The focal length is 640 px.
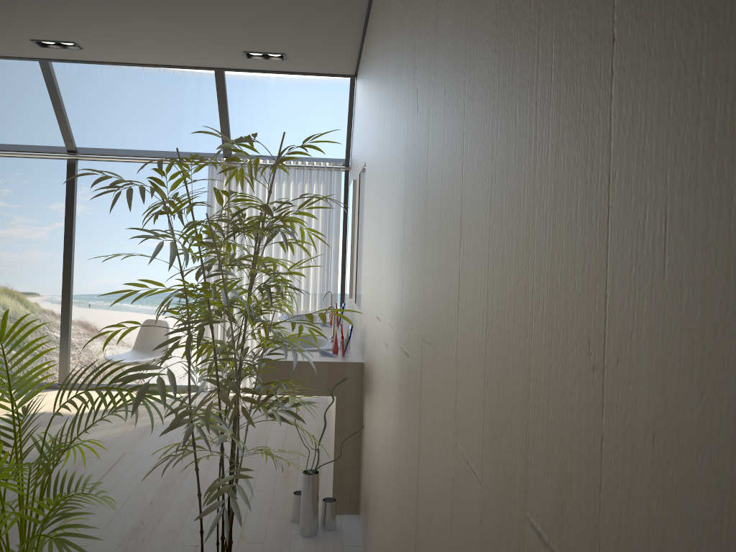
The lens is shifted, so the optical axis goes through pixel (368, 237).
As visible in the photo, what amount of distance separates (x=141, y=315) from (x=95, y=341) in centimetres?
118

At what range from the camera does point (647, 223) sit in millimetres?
453

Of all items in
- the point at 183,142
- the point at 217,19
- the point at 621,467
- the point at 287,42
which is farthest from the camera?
the point at 183,142

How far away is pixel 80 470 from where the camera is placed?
3.71 metres

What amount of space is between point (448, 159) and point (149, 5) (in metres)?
3.22

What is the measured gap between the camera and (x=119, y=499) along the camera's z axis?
3.32 metres

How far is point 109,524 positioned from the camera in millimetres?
3033

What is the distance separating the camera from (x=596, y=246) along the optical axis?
0.54 meters

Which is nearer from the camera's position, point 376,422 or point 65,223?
point 376,422

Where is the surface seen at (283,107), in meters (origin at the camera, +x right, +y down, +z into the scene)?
(-2.13, -3.28, 16.01)

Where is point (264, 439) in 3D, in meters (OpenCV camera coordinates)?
(-0.72, 1.40, 4.42)

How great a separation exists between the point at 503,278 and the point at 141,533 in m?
2.80

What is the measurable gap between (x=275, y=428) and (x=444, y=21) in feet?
13.0

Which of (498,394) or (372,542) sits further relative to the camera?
(372,542)

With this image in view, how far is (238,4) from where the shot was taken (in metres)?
3.73

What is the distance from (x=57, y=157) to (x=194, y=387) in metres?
4.16

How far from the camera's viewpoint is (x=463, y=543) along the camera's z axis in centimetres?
97

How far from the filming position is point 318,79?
16025mm

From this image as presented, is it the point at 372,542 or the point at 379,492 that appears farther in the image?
the point at 372,542

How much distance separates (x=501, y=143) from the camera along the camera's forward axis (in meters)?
0.84

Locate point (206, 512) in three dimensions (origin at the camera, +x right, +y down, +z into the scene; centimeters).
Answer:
(-46, 79, 183)

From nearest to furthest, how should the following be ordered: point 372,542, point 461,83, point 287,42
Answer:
point 461,83 < point 372,542 < point 287,42

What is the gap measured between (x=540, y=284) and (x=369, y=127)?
2.80 metres
